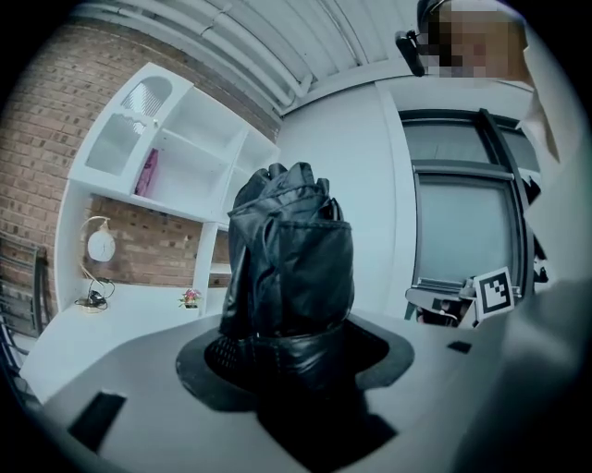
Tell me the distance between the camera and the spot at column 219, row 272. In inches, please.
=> 26.4 inches.
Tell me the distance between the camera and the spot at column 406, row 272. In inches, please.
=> 19.8 inches.
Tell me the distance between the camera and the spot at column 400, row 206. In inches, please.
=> 22.1 inches.
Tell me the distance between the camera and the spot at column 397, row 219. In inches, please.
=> 22.2 inches.
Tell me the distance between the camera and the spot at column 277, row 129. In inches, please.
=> 50.9 inches.
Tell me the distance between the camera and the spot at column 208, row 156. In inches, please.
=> 23.4 inches.
